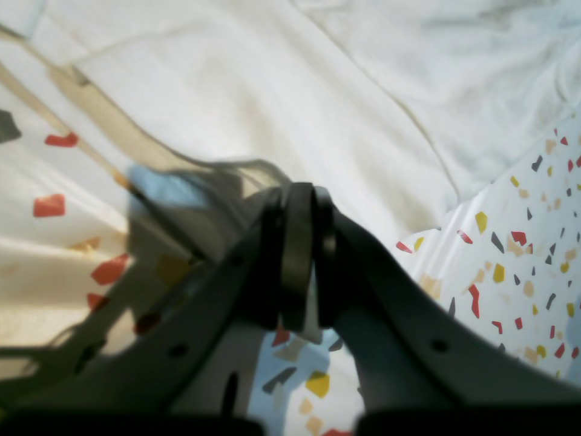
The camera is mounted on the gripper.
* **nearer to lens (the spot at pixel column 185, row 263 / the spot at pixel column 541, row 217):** The spot at pixel column 185, row 263
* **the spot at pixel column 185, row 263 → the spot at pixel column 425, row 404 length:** 0.104m
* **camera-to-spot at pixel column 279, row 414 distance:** 0.151m
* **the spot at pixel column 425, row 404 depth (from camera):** 0.053m
